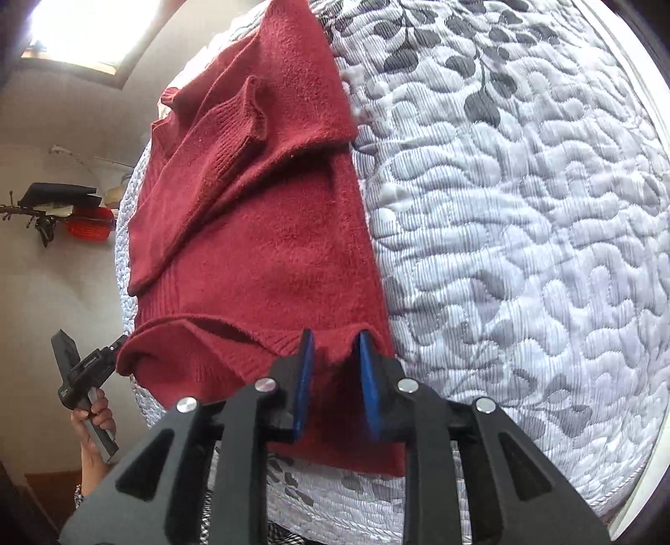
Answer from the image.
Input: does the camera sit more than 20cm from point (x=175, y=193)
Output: Yes
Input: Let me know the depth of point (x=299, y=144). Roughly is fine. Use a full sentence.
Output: The range from the camera to point (x=299, y=144) is 15cm.
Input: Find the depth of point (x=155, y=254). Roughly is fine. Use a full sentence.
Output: The photo places point (x=155, y=254) at a depth of 30cm.
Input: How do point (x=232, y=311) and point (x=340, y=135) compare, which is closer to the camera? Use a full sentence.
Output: The nearer to the camera, of point (x=232, y=311) and point (x=340, y=135), is point (x=340, y=135).
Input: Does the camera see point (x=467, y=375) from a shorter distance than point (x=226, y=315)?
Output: Yes
